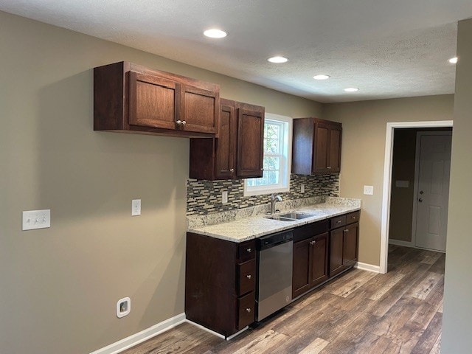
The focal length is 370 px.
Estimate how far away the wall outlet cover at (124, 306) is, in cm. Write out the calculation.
Endpoints: (123, 297), (123, 317)
Physical span ≈ 15.4 cm
Apparent span = 317 - 297 = 20 px
Distance = focal length × physical span / apparent span = 370 × 15.4 / 20 = 284.9 cm
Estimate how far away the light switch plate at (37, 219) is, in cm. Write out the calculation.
Endpoints: (21, 220), (50, 218)
Physical span ≈ 18.5 cm
Apparent span = √((50 - 21)² + (220 - 218)²) = 29 px
Distance = focal length × physical span / apparent span = 370 × 18.5 / 29 = 236.0 cm
